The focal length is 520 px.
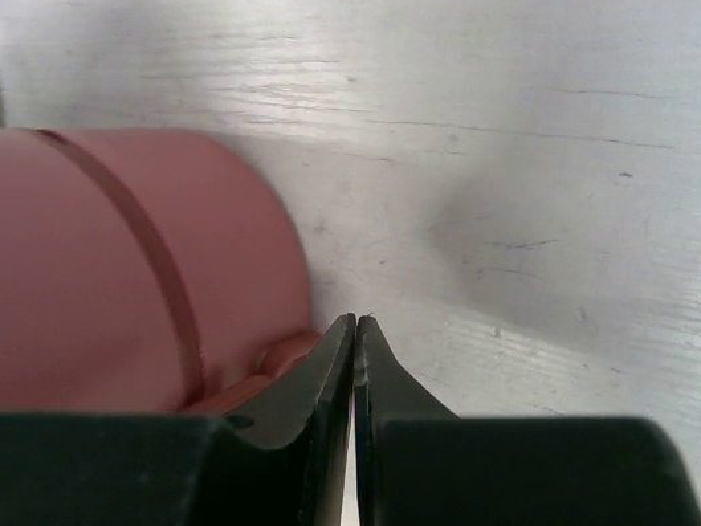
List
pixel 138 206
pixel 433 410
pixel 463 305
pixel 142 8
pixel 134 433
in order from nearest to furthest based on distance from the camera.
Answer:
pixel 134 433, pixel 433 410, pixel 138 206, pixel 463 305, pixel 142 8

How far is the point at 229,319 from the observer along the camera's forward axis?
169mm

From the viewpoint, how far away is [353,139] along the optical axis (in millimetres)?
194

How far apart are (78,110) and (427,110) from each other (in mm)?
182

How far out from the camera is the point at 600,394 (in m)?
0.172

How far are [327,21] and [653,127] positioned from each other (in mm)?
115

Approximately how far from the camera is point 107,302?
136 millimetres

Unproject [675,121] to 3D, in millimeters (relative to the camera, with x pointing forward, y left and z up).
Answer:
(144, -93, 41)

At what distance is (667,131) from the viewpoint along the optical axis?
145 mm

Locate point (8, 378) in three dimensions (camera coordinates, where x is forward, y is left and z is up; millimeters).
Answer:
(114, 73, -25)

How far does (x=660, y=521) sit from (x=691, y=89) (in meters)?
0.149

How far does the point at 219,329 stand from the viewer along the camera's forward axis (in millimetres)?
164

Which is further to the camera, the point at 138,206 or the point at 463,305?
the point at 463,305

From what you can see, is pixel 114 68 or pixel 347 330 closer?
pixel 347 330

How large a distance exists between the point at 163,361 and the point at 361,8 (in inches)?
5.23

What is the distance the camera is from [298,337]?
0.659 feet

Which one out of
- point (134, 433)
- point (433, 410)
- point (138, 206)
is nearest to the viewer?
point (134, 433)

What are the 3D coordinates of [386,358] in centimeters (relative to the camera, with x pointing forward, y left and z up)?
(10.9, -0.8, -2.0)

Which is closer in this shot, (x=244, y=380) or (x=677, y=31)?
(x=677, y=31)

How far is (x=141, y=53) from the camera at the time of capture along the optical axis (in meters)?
0.234

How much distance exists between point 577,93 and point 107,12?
0.670 feet

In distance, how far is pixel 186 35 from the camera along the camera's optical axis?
219mm

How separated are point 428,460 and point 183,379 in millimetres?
132
